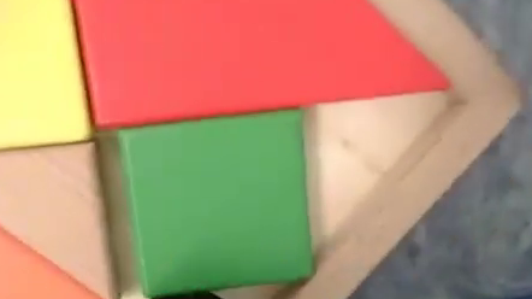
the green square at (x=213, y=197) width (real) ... 4 cm.
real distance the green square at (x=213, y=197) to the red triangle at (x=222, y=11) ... 4 cm.
